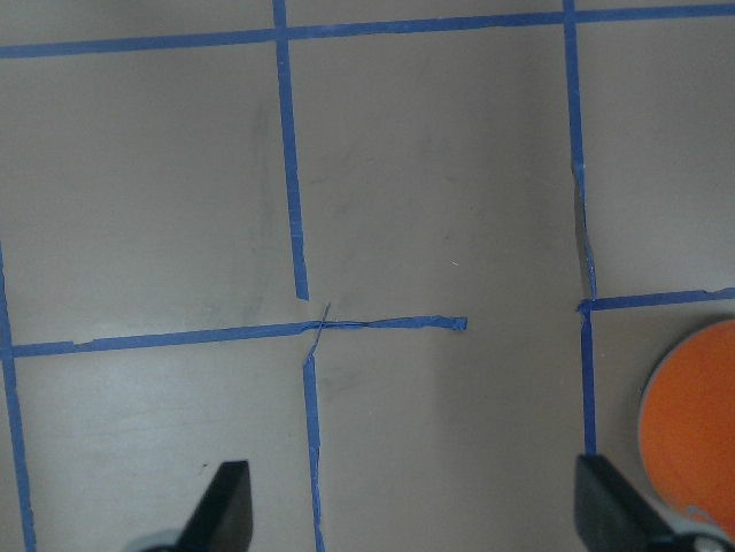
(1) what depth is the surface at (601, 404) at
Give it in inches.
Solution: Around 18.2 in
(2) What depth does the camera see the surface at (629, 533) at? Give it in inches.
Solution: Around 4.5 in
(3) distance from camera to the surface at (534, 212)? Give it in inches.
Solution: Around 17.5 in
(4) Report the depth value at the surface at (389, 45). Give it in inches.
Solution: Around 16.9 in
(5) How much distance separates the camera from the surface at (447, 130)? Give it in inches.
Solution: Around 17.2 in
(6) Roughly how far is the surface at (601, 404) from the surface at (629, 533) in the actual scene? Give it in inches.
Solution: Around 14.9 in
